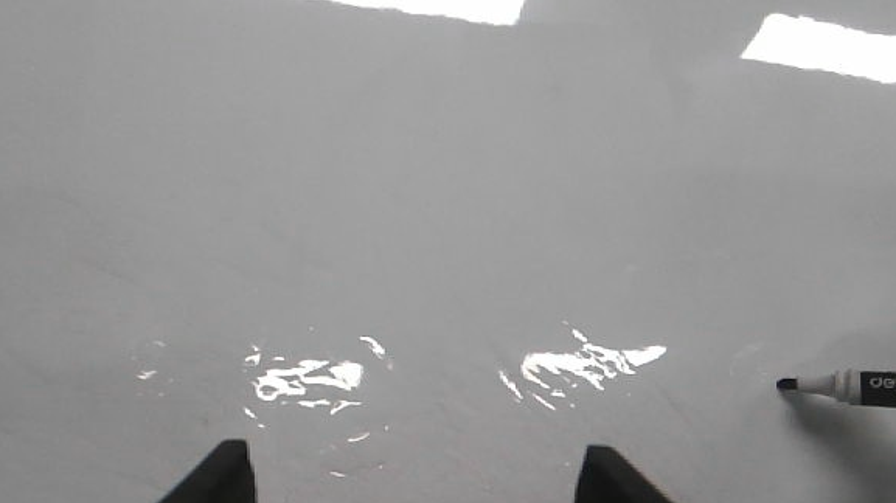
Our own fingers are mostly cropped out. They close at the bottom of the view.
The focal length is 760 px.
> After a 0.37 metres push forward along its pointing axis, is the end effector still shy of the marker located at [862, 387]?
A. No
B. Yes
A. No
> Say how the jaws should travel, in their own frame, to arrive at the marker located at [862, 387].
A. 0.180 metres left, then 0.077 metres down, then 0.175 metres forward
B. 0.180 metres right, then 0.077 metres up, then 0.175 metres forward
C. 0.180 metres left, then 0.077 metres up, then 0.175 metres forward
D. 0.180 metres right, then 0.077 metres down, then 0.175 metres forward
D. 0.180 metres right, then 0.077 metres down, then 0.175 metres forward
